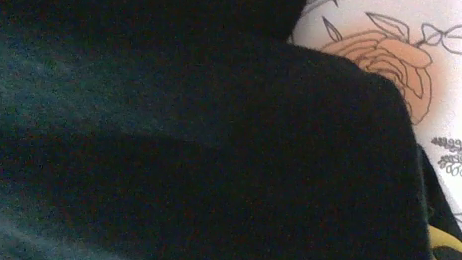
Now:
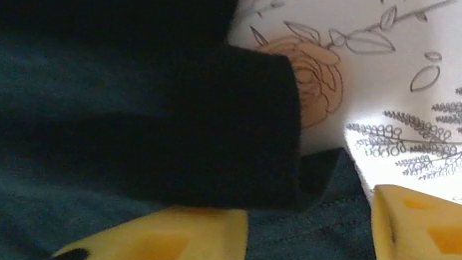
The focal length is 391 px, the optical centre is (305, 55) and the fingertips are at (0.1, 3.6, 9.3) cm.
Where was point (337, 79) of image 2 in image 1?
[426, 84]
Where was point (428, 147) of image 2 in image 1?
out of view
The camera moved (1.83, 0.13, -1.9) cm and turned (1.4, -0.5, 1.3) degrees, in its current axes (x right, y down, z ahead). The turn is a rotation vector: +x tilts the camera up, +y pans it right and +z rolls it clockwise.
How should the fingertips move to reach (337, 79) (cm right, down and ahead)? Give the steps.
Same point in image 1: (426, 84)
Lens distortion: small
Corrected for the turn = (426, 84) rotated by (-1.4, 0.5, -1.3) degrees = (431, 91)
Parallax in x = 431 - 337 = 94 px
Pixels from centre = 431 - 305 = 126 px
Depth = (focal length × move right - pixels from centre × move ahead) / parallax = (391 × 1.83 - 126 × (-1.9)) / 94 = (715.53 - (-239.4)) / 94 = 954.93 / 94 = 10.2 cm
Right of the camera = (x - centre x) × depth / focal length = (337 - 305) × 10.2 / 391 = 0.8 cm
Down from the camera = (y - centre y) × depth / focal length = (79 - 55) × 10.2 / 391 = 0.6 cm
From the fingertips = (right, down, depth) - fingertips = (0.8, 0.6, 10.2) - (0.1, 3.6, 9.3) = (0.7, -3.0, 0.9) cm
Is that point where the fingertips would close? no
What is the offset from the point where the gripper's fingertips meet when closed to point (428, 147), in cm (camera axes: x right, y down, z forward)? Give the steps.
Same point in image 1: out of view, so can't triangulate
Depth ≈ 10.5 cm
Right of the camera = (x - centre x) × depth / focal length = (428 - 305) × 10.5 / 391 = 3.3 cm
Down from the camera = (y - centre y) × depth / focal length = (147 - 55) × 10.5 / 391 = 2.5 cm
From the fingertips = (right, down, depth) - fingertips = (3.3, 2.5, 10.5) - (0.1, 3.6, 9.3) = (3.2, -1.1, 1.2) cm
Is that point where the fingertips would close? maybe
